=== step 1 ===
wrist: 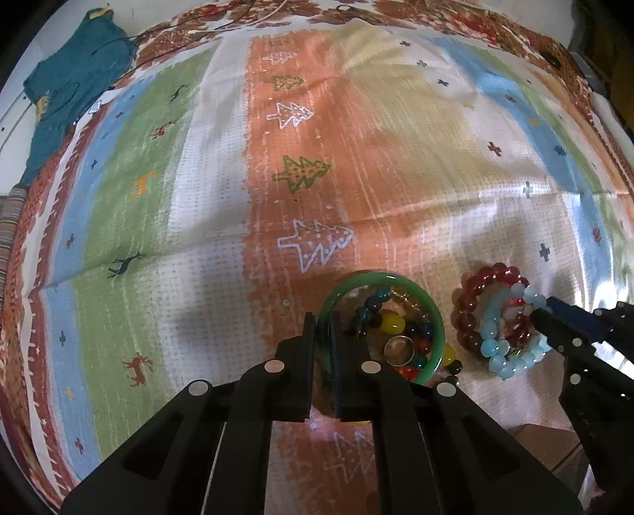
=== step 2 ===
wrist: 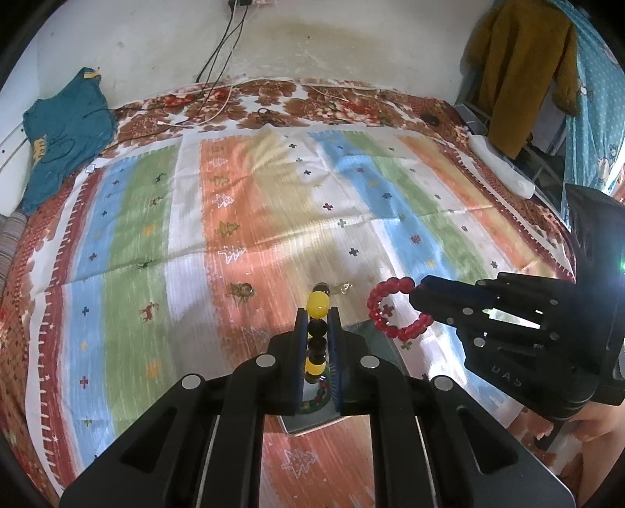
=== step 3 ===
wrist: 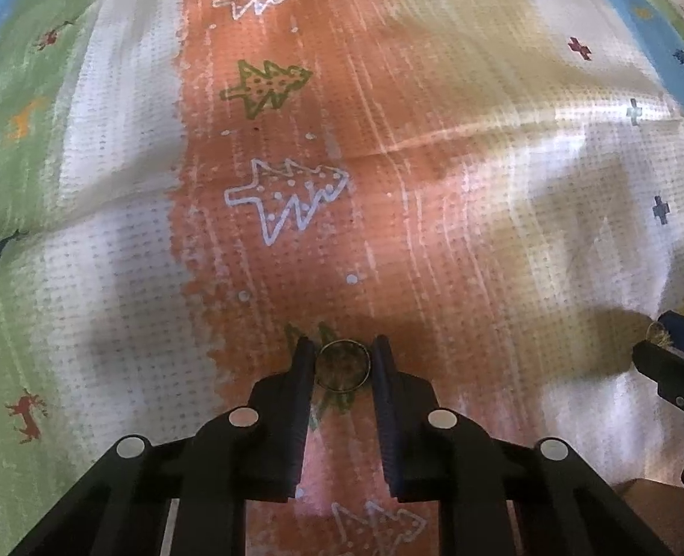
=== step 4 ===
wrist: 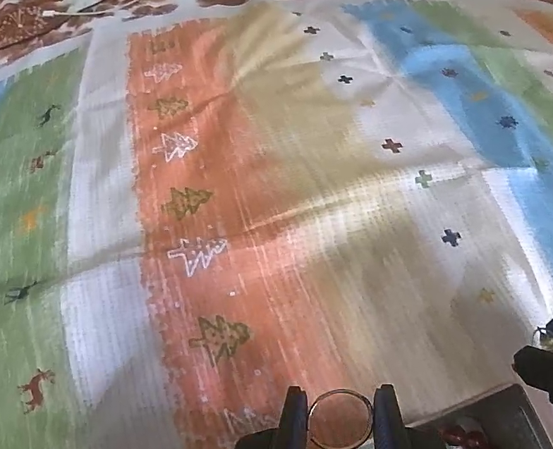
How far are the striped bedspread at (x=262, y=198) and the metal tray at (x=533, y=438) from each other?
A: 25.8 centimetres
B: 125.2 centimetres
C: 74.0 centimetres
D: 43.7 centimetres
A: 25.8 centimetres
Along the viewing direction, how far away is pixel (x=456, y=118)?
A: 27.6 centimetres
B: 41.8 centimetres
B: 41.8 centimetres
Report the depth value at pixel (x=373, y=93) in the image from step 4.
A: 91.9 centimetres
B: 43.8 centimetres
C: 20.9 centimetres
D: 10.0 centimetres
B: 43.8 centimetres
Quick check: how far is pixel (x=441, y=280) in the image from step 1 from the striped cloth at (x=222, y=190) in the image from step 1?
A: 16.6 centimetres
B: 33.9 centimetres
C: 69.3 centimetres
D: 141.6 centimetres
A: 16.6 centimetres
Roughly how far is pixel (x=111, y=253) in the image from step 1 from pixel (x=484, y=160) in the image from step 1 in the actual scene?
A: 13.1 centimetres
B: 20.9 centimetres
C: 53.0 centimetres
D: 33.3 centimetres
D: 33.3 centimetres
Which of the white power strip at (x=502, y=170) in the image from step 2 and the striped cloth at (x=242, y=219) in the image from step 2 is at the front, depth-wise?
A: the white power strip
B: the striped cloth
B: the striped cloth
